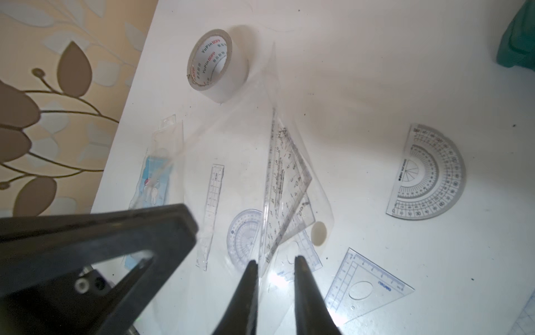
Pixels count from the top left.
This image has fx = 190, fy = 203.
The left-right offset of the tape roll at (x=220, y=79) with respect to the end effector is 0.081 m left.
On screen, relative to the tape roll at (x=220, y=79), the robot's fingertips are lower.
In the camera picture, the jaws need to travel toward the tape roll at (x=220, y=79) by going up.
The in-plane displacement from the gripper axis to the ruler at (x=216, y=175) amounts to 0.097 m left and 0.071 m down.
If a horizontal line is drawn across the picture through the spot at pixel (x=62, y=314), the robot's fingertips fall above it.
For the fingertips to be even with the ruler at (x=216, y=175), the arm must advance 0.215 m.
